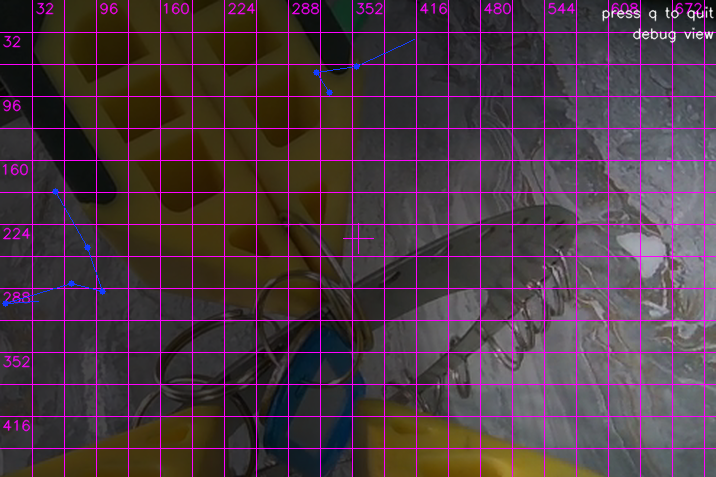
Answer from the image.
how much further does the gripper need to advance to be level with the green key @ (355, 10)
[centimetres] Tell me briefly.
Something like 29.1 cm.
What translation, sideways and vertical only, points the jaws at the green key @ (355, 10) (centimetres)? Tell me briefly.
Needs 4.3 cm right and 3.9 cm up to point at the green key @ (355, 10).
